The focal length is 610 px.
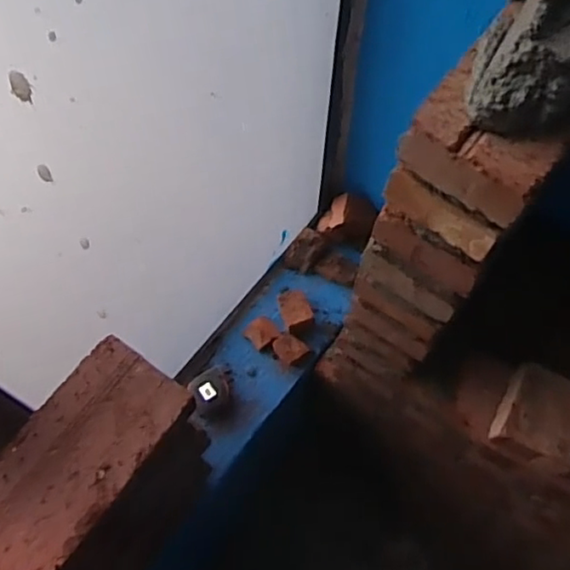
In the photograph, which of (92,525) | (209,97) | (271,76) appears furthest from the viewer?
(271,76)

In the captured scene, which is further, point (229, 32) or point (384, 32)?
point (384, 32)

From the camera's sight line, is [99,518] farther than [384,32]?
No

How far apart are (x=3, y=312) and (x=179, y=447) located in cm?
20.8

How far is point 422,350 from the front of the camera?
705 mm

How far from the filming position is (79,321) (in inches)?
24.73

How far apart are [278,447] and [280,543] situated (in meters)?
0.220

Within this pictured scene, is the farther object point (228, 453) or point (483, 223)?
point (228, 453)

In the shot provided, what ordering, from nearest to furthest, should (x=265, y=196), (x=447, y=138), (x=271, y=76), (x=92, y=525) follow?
1. (x=447, y=138)
2. (x=92, y=525)
3. (x=271, y=76)
4. (x=265, y=196)

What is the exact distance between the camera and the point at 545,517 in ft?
2.800

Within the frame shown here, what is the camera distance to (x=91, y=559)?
22.29 inches

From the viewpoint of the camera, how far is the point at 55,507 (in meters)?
0.517

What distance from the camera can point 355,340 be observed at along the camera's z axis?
802mm

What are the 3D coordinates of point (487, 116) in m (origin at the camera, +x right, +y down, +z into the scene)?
(0.143, -0.118, 0.428)

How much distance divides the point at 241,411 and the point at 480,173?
0.644 metres

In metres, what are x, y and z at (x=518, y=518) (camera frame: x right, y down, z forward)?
(0.362, 0.362, 0.944)

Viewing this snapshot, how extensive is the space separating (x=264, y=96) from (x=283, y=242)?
399 mm

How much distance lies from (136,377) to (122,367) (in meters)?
0.017

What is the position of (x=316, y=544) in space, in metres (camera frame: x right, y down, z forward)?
(0.076, 0.622, 1.459)

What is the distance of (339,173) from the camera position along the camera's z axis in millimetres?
1044

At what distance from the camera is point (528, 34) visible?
432 millimetres

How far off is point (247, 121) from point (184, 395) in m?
0.308

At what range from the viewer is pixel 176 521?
826mm
